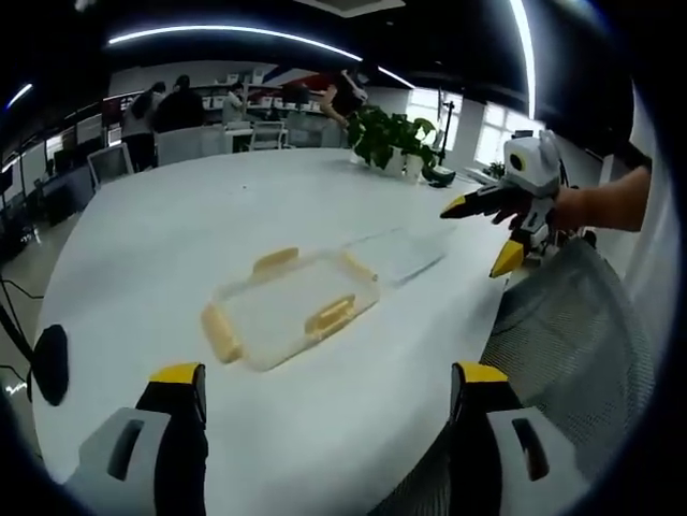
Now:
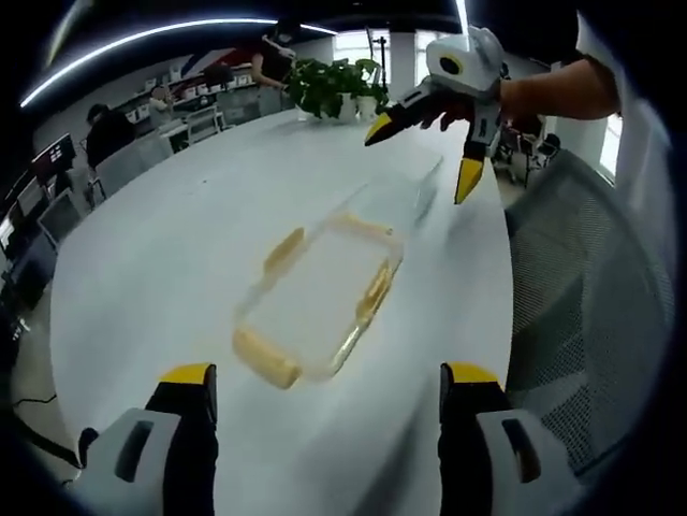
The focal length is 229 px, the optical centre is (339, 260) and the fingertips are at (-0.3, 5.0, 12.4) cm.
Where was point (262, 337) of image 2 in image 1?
[225, 316]
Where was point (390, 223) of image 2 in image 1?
[377, 270]
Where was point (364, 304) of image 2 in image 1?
[314, 322]
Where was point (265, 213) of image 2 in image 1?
[281, 229]
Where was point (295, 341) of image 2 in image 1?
[251, 331]
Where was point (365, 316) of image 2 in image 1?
[314, 333]
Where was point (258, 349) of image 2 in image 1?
[217, 324]
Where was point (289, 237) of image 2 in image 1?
[282, 251]
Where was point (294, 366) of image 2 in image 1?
[236, 346]
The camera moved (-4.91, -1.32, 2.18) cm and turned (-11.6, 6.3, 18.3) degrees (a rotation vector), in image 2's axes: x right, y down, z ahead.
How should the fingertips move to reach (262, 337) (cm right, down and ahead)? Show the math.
Match in image 1: (225, 316)
Lens distortion: too large to triangulate
Estimated depth ~ 18.0 cm
Right of the camera ~ -6.6 cm
Down from the camera ~ 6.5 cm
From the fingertips = (right, down, depth) - fingertips = (-6.6, 6.5, 18.0) - (-0.3, 5.0, 12.4) = (-6.3, 1.5, 5.6) cm
Between the fingers? no
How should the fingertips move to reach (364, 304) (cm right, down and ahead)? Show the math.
Match in image 1: (314, 322)
Lens distortion: small
Without the rotation = (314, 322) rotated by (11.6, -6.3, -18.3) degrees = (303, 284)
Parallax in x = 303 - 364 = -61 px
Pixels from centre = 303 - 339 = -36 px
Depth = (focal length * move right - pixels from centre * move ahead) / parallax = (229 * (-4.91) - (-36) * 2.18) / (-61) = (-1124.39 - (-78.48)) / (-61) = -1045.91 / (-61) = 17.1 cm
Right of the camera = (x - centre x) * depth / focal length = (364 - 339) * 17.1 / 229 = 1.9 cm
Down from the camera = (y - centre y) * depth / focal length = (304 - 260) * 17.1 / 229 = 3.3 cm
From the fingertips = (right, down, depth) - fingertips = (1.9, 3.3, 17.1) - (-0.3, 5.0, 12.4) = (2.2, -1.7, 4.7) cm
Between the fingers? no
